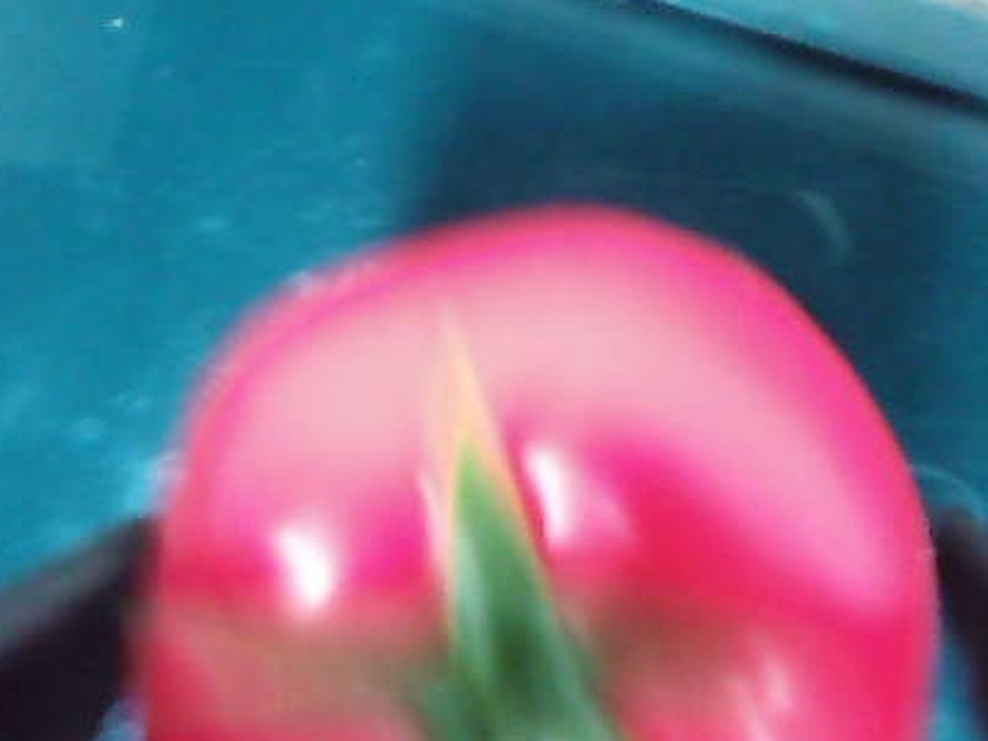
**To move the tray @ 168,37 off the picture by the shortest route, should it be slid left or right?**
left

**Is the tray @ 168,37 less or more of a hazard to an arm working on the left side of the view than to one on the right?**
more

